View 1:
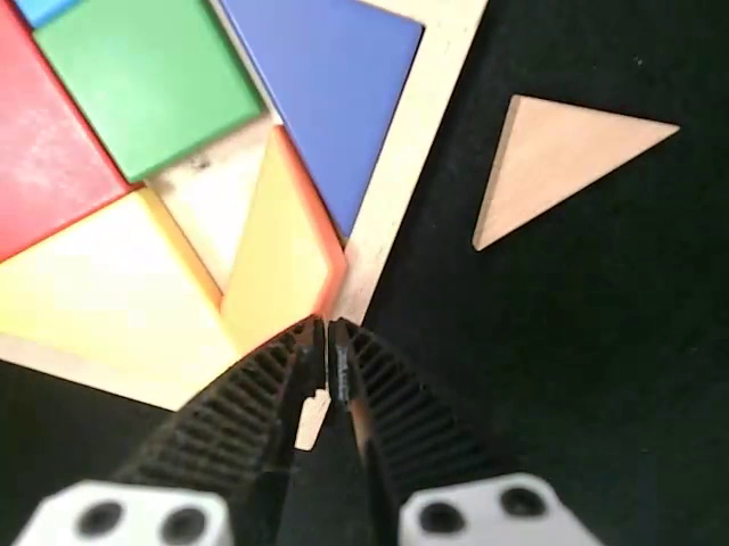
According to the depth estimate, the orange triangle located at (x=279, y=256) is 12 cm from the camera.
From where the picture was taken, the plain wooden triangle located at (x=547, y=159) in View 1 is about 12 cm away.
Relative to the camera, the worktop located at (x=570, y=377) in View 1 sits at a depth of 14 cm.
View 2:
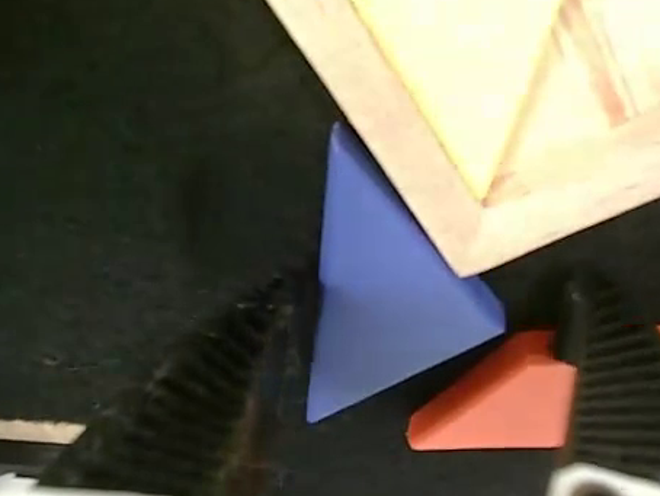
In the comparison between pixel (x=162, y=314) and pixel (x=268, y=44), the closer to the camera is pixel (x=268, y=44).
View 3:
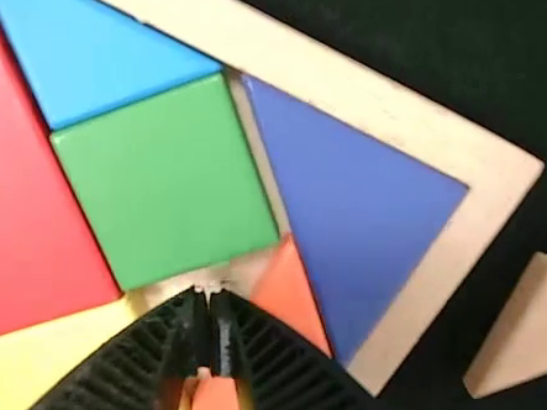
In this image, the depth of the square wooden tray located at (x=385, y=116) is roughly 11 cm.
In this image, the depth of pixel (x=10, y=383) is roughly 12 cm.
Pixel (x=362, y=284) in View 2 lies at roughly 11 cm from the camera.
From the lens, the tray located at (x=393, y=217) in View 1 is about 12 cm away.
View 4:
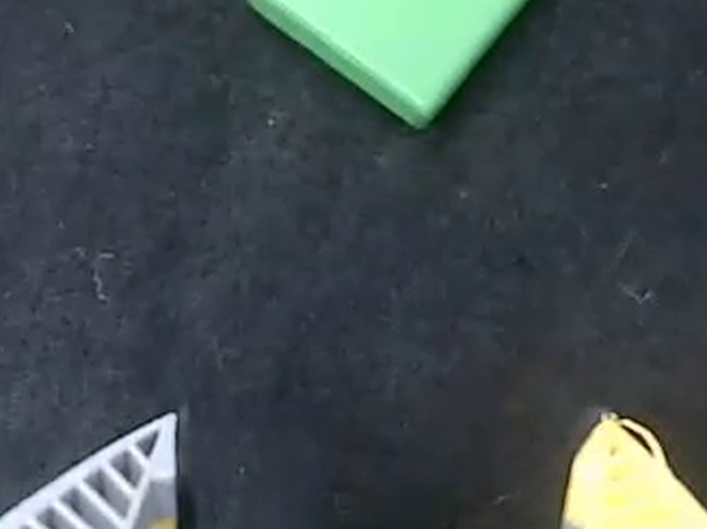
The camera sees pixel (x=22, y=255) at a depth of 15 cm.
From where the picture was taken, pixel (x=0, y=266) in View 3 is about 11 cm away.
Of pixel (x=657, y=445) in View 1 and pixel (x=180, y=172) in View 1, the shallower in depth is pixel (x=180, y=172) in View 1.
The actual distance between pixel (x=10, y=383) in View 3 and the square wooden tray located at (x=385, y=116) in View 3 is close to 10 cm.
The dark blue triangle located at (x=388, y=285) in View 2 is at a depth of 11 cm.
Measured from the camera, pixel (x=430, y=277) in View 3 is 12 cm away.
